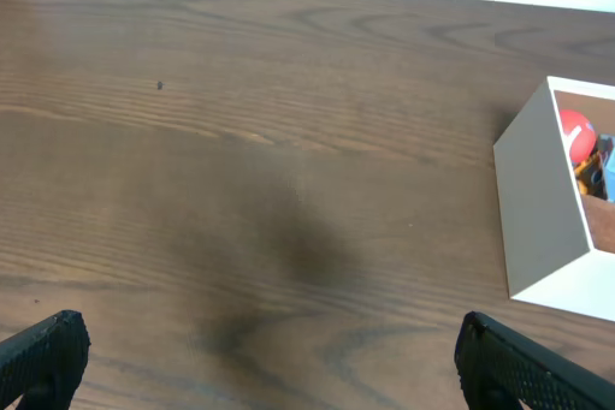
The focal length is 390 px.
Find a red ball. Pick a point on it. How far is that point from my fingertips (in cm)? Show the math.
Where the fingertips would meet: pixel (262, 332), depth ≈ 9.5 cm
Red ball: pixel (580, 137), depth ≈ 35.4 cm
Ahead = object depth - fingertip depth = 35.4 - 9.5 = 25.9 cm
Right of the fingertips ≈ 28.8 cm
Down from the fingertips ≈ -8.5 cm
Total distance = sqrt(ahead^2 + right^2 + down^2) = sqrt(25.9^2 + 28.8^2 + (-8.5)^2) = 39.7 cm
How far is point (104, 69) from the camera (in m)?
0.50
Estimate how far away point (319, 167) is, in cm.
42.5
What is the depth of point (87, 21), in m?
0.56
